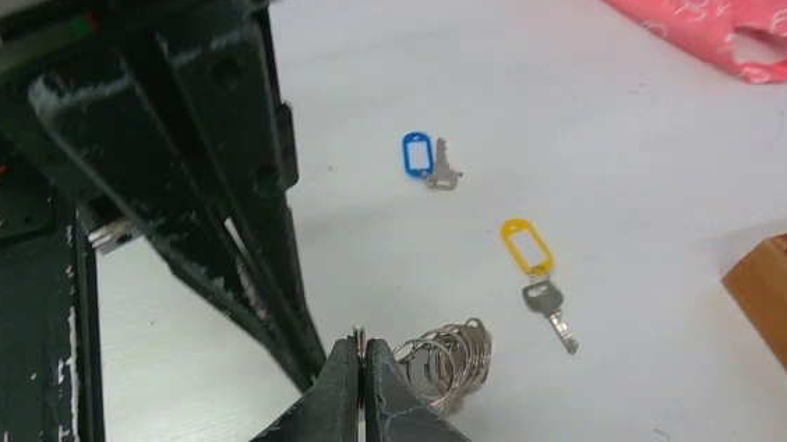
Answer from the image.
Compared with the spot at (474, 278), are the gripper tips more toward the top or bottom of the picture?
Bottom

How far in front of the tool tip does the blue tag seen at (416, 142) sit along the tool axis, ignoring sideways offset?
Approximately 27.3 cm

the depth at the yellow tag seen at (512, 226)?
Approximately 38.3 cm

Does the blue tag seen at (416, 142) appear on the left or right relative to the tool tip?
Right

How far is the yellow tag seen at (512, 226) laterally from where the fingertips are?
Right: 10.2 cm

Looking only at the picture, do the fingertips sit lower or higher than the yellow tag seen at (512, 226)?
Lower

